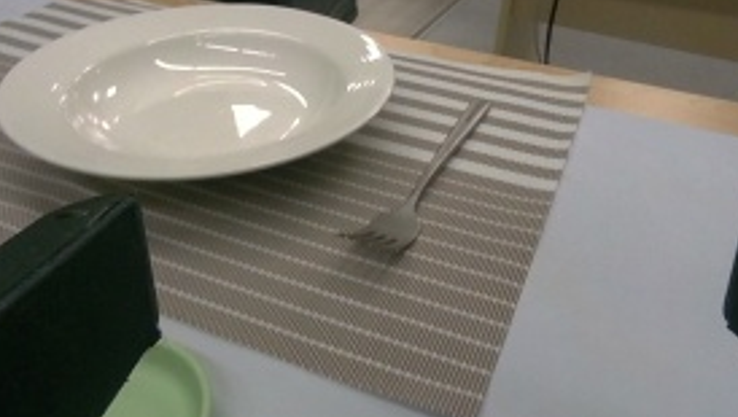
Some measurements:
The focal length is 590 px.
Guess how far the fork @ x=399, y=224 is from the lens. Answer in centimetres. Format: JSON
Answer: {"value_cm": 28.3}
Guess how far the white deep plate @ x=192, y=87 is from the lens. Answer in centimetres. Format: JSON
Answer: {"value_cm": 38.0}
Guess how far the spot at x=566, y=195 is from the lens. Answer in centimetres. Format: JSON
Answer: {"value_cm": 31.0}
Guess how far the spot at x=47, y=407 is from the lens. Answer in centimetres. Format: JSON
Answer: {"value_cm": 6.7}
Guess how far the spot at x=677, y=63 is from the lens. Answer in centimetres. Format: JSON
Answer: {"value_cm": 219.3}
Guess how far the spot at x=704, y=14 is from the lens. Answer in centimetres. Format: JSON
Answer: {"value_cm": 132.3}
